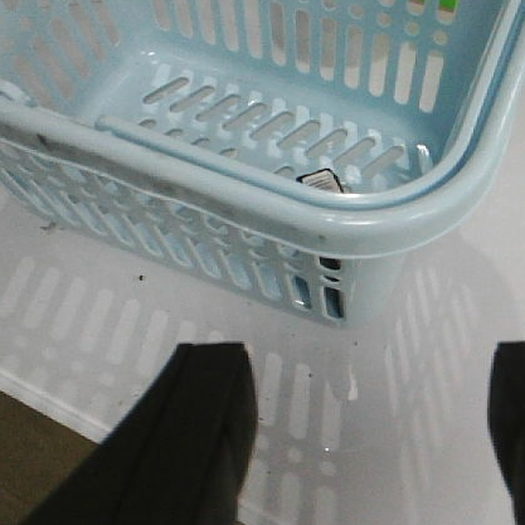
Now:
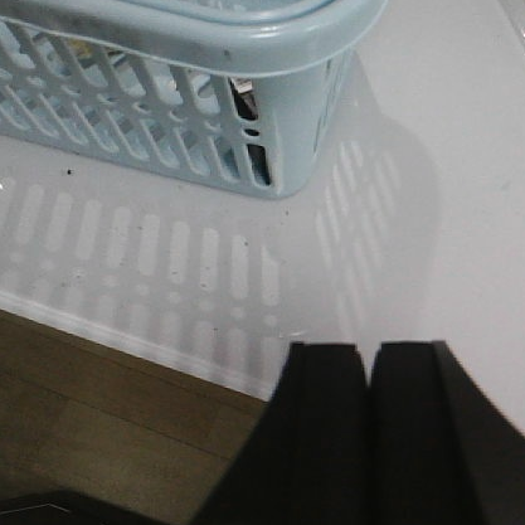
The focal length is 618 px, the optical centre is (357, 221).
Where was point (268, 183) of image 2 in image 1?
[340, 316]
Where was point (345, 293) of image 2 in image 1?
[411, 445]
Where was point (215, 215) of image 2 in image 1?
[281, 339]
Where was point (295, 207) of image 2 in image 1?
[364, 337]
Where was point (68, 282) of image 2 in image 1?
[125, 399]
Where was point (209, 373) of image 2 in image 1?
[258, 521]
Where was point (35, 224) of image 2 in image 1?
[101, 332]
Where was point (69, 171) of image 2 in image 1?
[141, 277]
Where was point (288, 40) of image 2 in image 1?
[389, 228]
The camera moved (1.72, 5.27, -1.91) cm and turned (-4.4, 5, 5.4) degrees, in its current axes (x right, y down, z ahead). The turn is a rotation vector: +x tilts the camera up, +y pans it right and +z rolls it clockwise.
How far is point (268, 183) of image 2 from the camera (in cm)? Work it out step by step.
In image 1: (340, 316)
Lens distortion: small
Corrected for the turn = (340, 316) rotated by (4.4, -5, -5.4) degrees = (293, 272)
Shift in y = 272 - 183 = 89 px
Pixels from centre = 272 - 221 = 51 px
Depth = (focal length * move down - pixels from centre * move ahead) / shift = (618 * 5.27 - 51 * (-1.91)) / 89 = (3256.86 - (-97.41)) / 89 = 3354.27 / 89 = 37.7 cm
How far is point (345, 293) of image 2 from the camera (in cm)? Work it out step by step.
In image 1: (411, 445)
Lens distortion: small
Corrected for the turn = (411, 445) rotated by (4.4, -5, -5.4) degrees = (374, 388)
Shift in y = 388 - 293 = 95 px
Pixels from centre = 388 - 221 = 167 px
Depth = (focal length * move down - pixels from centre * move ahead) / shift = (618 * 5.27 - 167 * (-1.91)) / 95 = (3256.86 - (-318.97)) / 95 = 3575.83 / 95 = 37.6 cm
